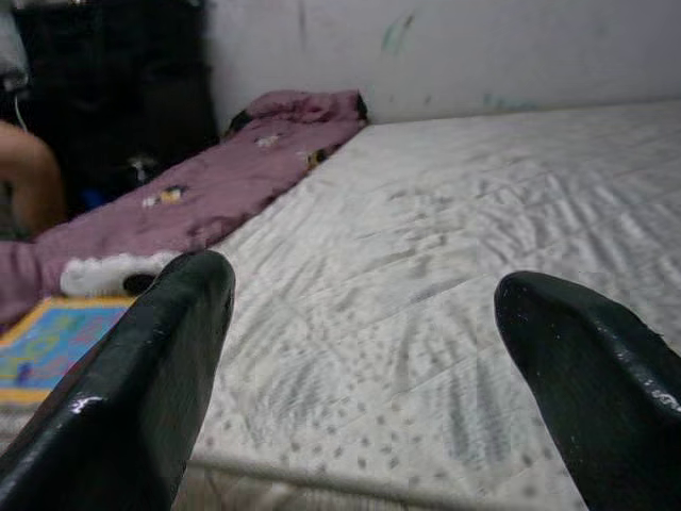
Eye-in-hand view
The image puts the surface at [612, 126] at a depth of 1.029 m.
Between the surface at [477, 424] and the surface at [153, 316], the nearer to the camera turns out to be the surface at [153, 316].
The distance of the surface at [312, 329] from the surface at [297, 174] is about 0.584 m.
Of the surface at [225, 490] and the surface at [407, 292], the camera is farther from the surface at [407, 292].
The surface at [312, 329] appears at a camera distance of 0.451 m.
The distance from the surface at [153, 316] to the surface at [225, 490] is 0.288 m.
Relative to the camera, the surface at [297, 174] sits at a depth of 0.968 m.
